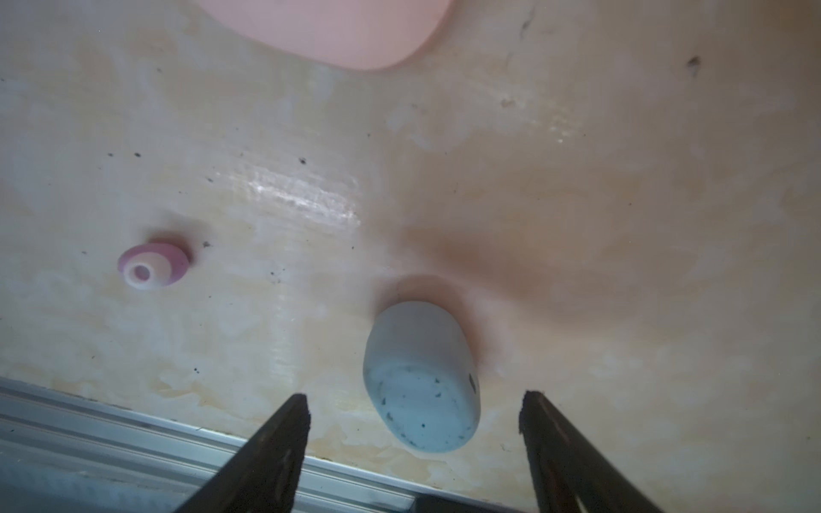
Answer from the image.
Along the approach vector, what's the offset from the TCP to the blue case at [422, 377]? 7 mm
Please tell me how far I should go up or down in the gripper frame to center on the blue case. up 7 mm
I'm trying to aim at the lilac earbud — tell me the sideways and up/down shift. left 90 mm; up 39 mm
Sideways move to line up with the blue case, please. right 3 mm
